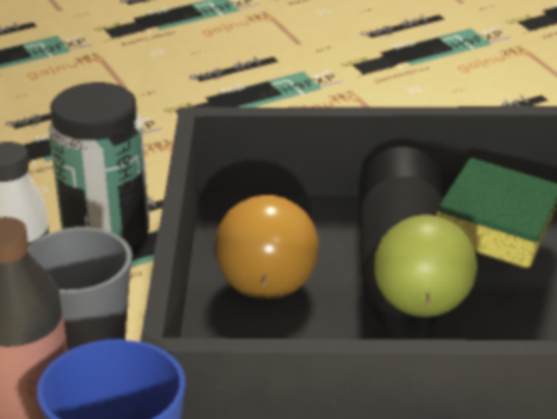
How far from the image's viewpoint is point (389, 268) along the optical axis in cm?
100.4

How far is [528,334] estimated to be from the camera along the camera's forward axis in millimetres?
1092

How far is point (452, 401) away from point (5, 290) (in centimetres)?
28.5

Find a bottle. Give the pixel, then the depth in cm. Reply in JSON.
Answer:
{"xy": [12, 339], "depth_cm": 93.9}

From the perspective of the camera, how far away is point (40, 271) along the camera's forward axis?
946mm

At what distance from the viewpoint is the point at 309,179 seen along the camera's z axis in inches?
48.62

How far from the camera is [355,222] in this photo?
1.211 meters

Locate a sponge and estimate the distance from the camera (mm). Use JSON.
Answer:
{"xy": [501, 210], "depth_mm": 1099}

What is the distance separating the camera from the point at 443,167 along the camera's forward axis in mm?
1225

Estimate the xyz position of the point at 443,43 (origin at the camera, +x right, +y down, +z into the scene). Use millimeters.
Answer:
(150, -150, 1455)

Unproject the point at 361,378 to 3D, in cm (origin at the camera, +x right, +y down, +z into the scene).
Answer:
(5.2, 10.5, 97.5)

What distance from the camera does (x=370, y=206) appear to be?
1142 mm

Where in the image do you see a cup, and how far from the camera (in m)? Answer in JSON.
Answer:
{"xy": [114, 399], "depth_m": 0.973}

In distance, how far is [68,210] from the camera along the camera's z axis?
1.167m
